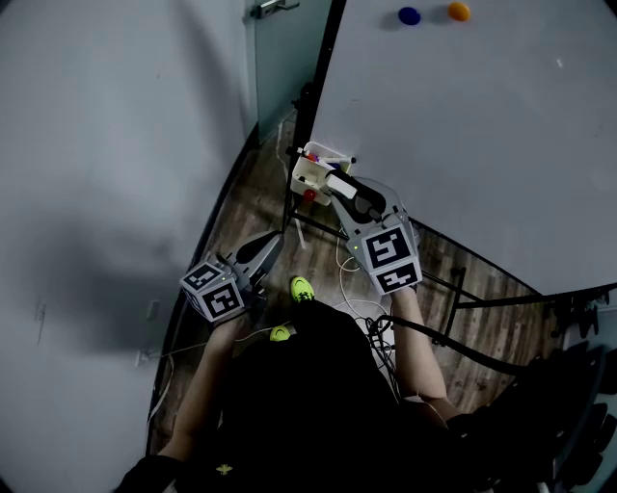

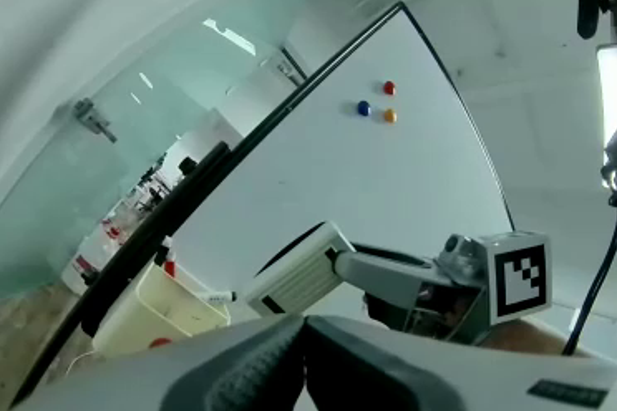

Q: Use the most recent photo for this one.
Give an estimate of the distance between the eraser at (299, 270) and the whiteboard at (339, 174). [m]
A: about 0.238 m
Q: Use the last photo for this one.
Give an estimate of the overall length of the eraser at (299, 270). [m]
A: about 0.107 m
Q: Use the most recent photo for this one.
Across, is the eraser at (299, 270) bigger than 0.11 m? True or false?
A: false
